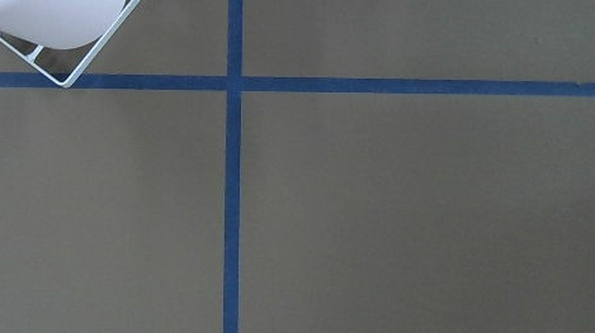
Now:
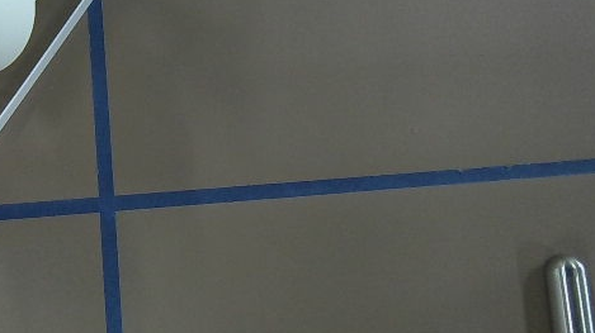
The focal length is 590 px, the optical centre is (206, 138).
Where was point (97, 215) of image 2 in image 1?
[223, 93]
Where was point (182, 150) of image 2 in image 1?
[310, 37]
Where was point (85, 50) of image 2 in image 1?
out of view
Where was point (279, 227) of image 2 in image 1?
[398, 121]
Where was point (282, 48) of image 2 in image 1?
out of view
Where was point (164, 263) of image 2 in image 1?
[284, 144]
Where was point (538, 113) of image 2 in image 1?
out of view
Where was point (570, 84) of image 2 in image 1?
out of view
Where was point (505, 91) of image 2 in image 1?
out of view
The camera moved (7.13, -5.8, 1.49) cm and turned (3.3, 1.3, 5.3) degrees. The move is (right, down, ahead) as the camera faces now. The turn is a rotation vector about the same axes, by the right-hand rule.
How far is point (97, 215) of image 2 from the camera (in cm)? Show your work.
Same point in image 1: (223, 93)
Lens distortion: small
Corrected for the turn = (223, 93) rotated by (-3.3, -1.3, -5.3) degrees = (207, 126)
Parallax in x = 207 - 97 = 110 px
Pixels from centre = 207 - 206 = 1 px
Depth = (focal length · move right - pixels from centre · move ahead) / parallax = (590 · 7.13 - 1 · 1.49) / 110 = (4206.7 - 1.49) / 110 = 4205.21 / 110 = 38.2 cm
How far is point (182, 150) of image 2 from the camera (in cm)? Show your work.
Same point in image 1: (310, 37)
Lens distortion: small
Corrected for the turn = (310, 37) rotated by (-3.3, -1.3, -5.3) degrees = (287, 64)
Parallax in x = 287 - 182 = 105 px
Pixels from centre = 287 - 206 = 81 px
Depth = (focal length · move right - pixels from centre · move ahead) / parallax = (590 · 7.13 - 81 · 1.49) / 105 = (4206.7 - 120.69) / 105 = 4086.01 / 105 = 38.9 cm
